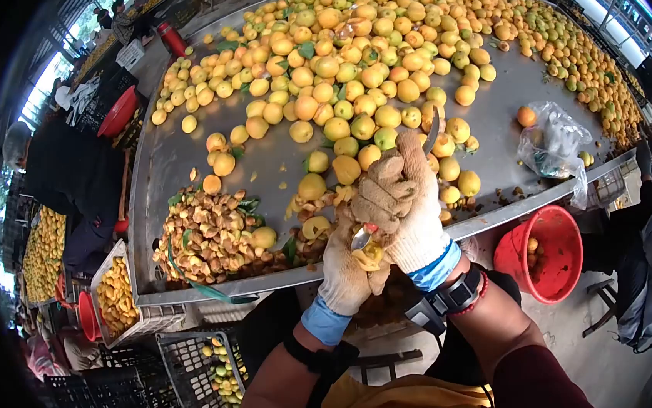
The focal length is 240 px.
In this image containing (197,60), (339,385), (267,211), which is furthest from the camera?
(197,60)

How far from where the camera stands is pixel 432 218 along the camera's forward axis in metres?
0.228

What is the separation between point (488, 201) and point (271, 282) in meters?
0.426

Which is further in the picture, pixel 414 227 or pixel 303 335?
pixel 303 335

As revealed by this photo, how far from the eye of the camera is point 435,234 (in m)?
0.231

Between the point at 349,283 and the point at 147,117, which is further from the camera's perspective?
the point at 147,117

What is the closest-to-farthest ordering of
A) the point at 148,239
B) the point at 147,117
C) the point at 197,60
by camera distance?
the point at 148,239, the point at 147,117, the point at 197,60

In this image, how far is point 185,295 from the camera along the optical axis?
38.9cm

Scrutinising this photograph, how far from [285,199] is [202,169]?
0.909ft

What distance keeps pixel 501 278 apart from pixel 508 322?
124 mm

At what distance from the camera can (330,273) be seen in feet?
0.905

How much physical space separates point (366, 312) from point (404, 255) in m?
0.434

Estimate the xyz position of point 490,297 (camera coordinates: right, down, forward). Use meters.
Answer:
(0.190, 0.110, 0.212)

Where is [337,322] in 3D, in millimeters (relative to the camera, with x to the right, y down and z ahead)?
(12, 148, 271)

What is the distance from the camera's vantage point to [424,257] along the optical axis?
0.231 metres

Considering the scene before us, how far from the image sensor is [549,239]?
583 millimetres

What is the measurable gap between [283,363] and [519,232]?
2.498 ft

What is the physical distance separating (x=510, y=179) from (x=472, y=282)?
13.09 inches

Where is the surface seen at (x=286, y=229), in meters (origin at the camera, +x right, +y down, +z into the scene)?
(-0.076, 0.049, 0.449)

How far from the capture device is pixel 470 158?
420 mm

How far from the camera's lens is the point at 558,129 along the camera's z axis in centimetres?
32.8

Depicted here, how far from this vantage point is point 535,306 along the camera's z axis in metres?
0.596

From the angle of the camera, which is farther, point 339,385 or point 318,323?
point 339,385
